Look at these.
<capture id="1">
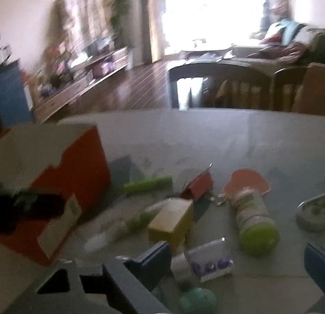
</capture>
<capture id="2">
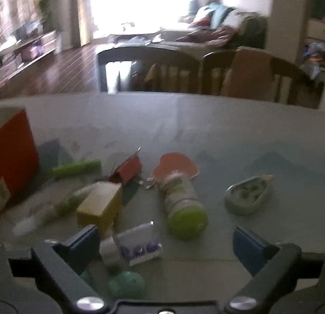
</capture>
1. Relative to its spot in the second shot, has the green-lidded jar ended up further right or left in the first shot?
right
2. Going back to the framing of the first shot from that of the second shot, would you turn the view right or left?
left
